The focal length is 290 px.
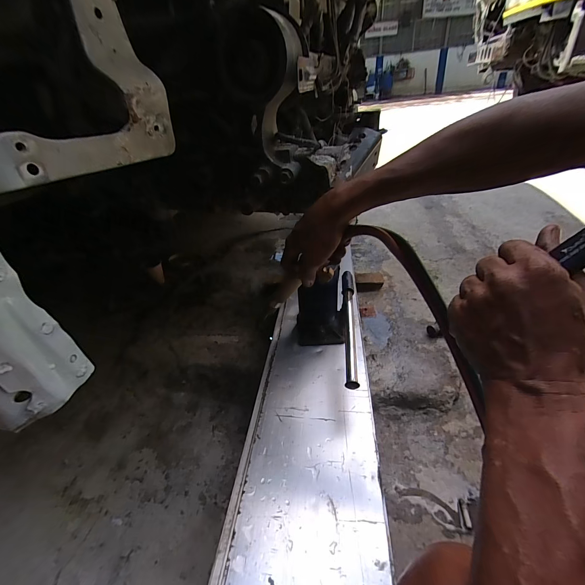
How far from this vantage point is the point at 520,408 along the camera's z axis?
8.01 inches

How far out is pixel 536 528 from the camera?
165mm

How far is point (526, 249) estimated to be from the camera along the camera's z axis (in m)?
0.23

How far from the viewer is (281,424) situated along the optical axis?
20.43 inches

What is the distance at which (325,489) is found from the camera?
432mm

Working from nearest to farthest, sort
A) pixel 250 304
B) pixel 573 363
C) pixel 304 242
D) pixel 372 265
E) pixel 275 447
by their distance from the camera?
pixel 573 363 < pixel 304 242 < pixel 275 447 < pixel 250 304 < pixel 372 265

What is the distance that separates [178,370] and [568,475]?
0.79m

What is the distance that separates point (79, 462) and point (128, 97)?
724mm

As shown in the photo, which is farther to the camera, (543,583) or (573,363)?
(573,363)

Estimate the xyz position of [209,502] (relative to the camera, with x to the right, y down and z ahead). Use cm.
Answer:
(-15.7, 39.7, 55.7)

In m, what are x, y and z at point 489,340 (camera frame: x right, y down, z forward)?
(0.149, 0.036, 0.223)

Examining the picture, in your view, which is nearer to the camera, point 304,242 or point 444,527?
point 304,242

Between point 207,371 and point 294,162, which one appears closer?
point 294,162

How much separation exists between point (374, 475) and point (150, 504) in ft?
1.41

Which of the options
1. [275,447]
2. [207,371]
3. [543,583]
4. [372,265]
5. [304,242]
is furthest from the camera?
[372,265]

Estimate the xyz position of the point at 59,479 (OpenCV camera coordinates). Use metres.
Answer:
(-0.480, 0.387, 0.608)

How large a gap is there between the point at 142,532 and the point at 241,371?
359 mm

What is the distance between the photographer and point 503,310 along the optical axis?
21.4 centimetres

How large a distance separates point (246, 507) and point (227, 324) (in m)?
0.59

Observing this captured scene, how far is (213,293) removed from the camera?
1084 millimetres

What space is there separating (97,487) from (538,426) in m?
0.75

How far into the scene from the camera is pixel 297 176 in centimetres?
50.2

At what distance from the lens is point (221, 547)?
1.242 feet
